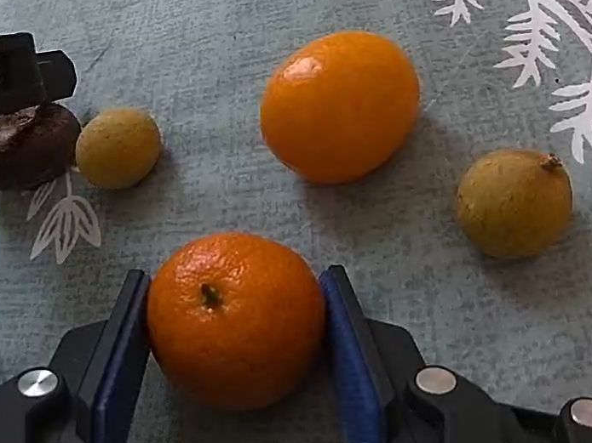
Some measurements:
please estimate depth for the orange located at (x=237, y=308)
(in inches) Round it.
4 inches
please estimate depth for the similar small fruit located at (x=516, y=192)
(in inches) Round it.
4 inches
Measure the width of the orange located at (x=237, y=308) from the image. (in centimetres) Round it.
4 centimetres
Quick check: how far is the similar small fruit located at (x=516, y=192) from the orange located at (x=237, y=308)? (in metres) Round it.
0.06 metres
